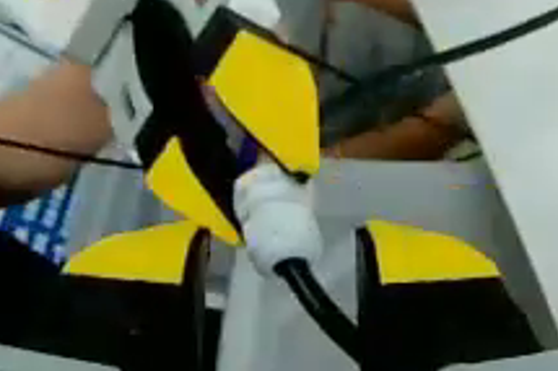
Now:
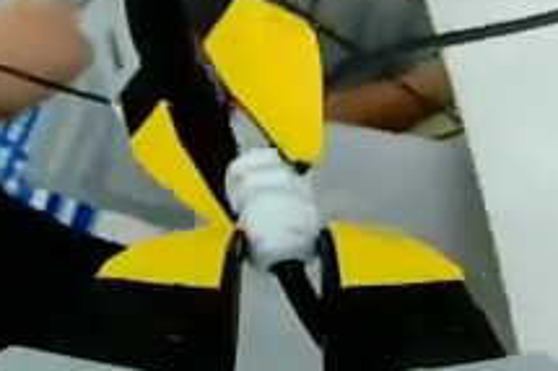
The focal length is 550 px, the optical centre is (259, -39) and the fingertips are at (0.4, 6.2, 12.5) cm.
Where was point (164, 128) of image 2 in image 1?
[176, 160]
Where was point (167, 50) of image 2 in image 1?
[176, 94]
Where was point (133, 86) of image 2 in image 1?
[146, 129]
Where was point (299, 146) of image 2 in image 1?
[298, 158]
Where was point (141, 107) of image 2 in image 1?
[154, 146]
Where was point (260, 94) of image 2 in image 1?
[259, 115]
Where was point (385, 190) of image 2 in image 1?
[412, 211]
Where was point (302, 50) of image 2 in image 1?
[297, 74]
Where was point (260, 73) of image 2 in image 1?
[259, 98]
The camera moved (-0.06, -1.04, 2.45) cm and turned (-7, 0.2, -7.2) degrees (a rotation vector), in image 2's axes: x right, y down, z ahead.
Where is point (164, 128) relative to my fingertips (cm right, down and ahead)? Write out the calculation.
Same point in image 1: (176, 160)
Lens distortion: noticeable, but triangulation still works here
Without the rotation = (176, 160) rotated by (7, -0.2, 7.2) degrees = (158, 76)
Disparity in y = 76 − 128 = -52 px
Pixels from centre = 76 − (-39) = 115 px
Depth = (focal length × move down − pixels from centre × move ahead) ÷ disparity = (550 × (-1.04) − 115 × 2.45) ÷ (-52) = (-572 − 281.75) ÷ (-52) = -853.75 ÷ (-52) = 16.4 cm
Right of the camera ≈ -3.0 cm
Down from the camera ≈ 5.2 cm
From the fingertips = (right, down, depth) − fingertips = (-3.0, 5.2, 16.4) − (0.4, 6.2, 12.5) = (-3.4, -1.0, 3.9) cm
Between the fingers? no
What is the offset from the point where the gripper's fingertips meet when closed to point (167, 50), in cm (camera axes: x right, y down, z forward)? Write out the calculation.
Same point in image 1: (176, 94)
Lens distortion: small
Without the rotation = (176, 94) rotated by (7, -0.2, 7.2) degrees = (164, 14)
Disparity in y = 14 − 50 = -36 px
Pixels from centre = 14 − (-39) = 53 px
Depth = (focal length × move down − pixels from centre × move ahead) ÷ disparity = (550 × (-1.04) − 53 × 2.45) ÷ (-36) = (-572 − 129.85) ÷ (-36) = -701.85 ÷ (-36) = 19.5 cm
Right of the camera = (x − centre x) × depth ÷ focal length = (167 − 259) × 19.5 ÷ 550 = -3.3 cm
Down from the camera = (y − centre y) × depth ÷ focal length = (50 − (-39)) × 19.5 ÷ 550 = 3.2 cm
From the fingertips = (right, down, depth) − fingertips = (-3.3, 3.2, 19.5) − (0.4, 6.2, 12.5) = (-3.7, -3.0, 7.0) cm
Between the fingers? no
